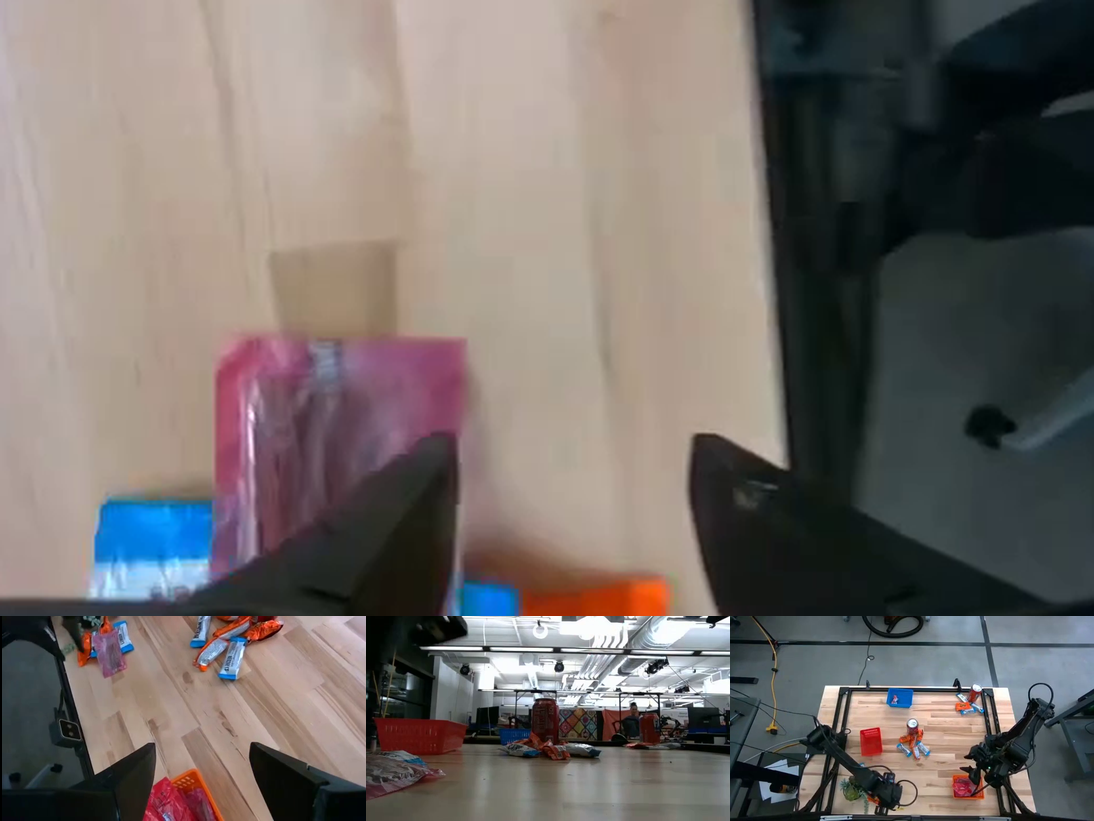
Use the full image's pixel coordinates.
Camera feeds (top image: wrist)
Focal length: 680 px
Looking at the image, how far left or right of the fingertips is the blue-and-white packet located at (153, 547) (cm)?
Probably 9.6 cm left.
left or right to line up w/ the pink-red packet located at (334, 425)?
Easy: left.
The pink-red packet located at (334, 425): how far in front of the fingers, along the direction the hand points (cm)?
Approx. 5.6 cm.
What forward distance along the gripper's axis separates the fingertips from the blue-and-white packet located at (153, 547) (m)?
About 0.036 m, forward only.
